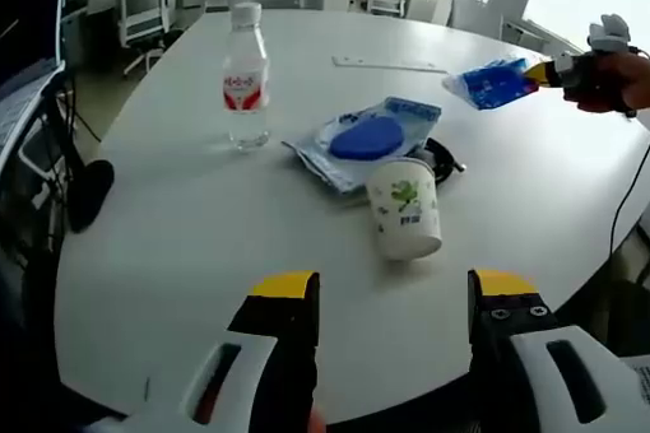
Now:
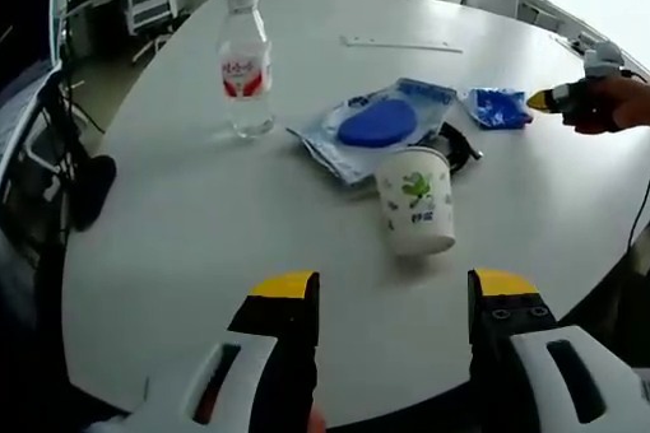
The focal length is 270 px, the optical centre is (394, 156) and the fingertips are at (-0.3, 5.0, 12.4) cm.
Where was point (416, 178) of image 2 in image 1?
[403, 186]
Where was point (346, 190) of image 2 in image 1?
[338, 198]
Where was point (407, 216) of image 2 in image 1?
[396, 220]
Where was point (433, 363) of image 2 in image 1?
[425, 360]
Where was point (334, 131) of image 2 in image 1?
[326, 145]
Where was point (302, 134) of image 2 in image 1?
[297, 147]
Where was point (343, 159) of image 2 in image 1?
[335, 171]
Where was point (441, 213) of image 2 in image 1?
[428, 217]
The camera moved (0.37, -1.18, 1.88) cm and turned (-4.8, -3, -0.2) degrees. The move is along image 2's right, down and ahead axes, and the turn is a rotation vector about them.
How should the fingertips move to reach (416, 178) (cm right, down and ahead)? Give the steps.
Same point in image 1: (403, 186)
Lens distortion: small
Without the rotation = (403, 186) rotated by (4.8, 3, 0.2) degrees = (417, 163)
Disparity in y = 163 - 178 = -15 px
Pixels from centre = 163 - 156 = 7 px
Depth = (focal length * move down - pixels from centre * move ahead) / disparity = (270 * (-1.18) - 7 * 1.88) / (-15) = (-318.6 - 13.16) / (-15) = -331.76 / (-15) = 22.1 cm
Right of the camera = (x - centre x) * depth / focal length = (416 - 394) * 22.1 / 270 = 1.8 cm
Down from the camera = (y - centre y) * depth / focal length = (178 - 156) * 22.1 / 270 = 1.8 cm
From the fingertips = (right, down, depth) - fingertips = (1.8, 1.8, 22.1) - (-0.3, 5.0, 12.4) = (2.1, -3.2, 9.7) cm
Is that point where the fingertips would close? no
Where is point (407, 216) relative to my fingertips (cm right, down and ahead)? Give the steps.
Same point in image 1: (396, 220)
Lens distortion: small
Without the rotation = (396, 220) rotated by (4.8, 3, 0.2) degrees = (410, 197)
Disparity in y = 197 - 216 = -19 px
Pixels from centre = 197 - 156 = 41 px
Depth = (focal length * move down - pixels from centre * move ahead) / disparity = (270 * (-1.18) - 41 * 1.88) / (-19) = (-318.6 - 77.08) / (-19) = -395.68 / (-19) = 20.8 cm
Right of the camera ~ 1.0 cm
Down from the camera ~ 4.8 cm
From the fingertips = (right, down, depth) - fingertips = (1.0, 4.8, 20.8) - (-0.3, 5.0, 12.4) = (1.3, -0.2, 8.4) cm
Is that point where the fingertips would close? no
